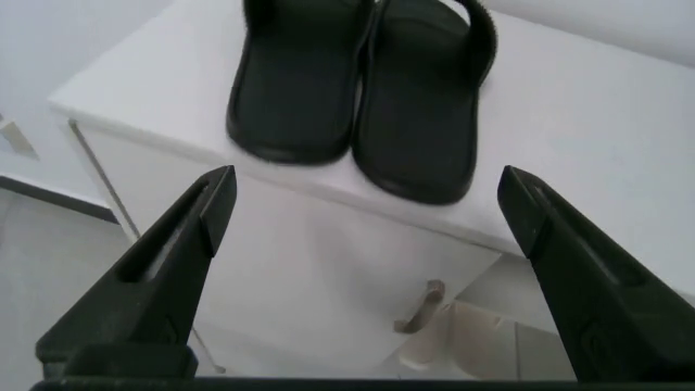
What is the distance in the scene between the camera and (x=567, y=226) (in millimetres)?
92

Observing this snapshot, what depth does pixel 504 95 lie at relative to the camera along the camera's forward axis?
0.291 metres

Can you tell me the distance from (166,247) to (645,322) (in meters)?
0.102

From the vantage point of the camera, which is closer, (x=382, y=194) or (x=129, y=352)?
(x=129, y=352)

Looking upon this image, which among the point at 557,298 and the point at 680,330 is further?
the point at 557,298

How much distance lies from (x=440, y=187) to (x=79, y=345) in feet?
0.584

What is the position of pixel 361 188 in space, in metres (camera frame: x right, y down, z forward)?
(0.009, -0.004, 0.212)

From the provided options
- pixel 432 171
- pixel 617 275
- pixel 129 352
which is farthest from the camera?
pixel 432 171

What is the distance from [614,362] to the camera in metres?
0.072

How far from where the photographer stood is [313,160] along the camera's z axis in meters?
0.212

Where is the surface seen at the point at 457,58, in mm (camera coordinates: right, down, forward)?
(83, -101, 262)

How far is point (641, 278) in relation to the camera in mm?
76

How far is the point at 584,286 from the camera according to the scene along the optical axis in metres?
0.081

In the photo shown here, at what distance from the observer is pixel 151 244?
0.270ft

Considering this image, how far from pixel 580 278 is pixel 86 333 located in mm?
103

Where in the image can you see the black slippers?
[364,92]

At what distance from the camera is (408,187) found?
0.205m

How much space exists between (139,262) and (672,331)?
107mm
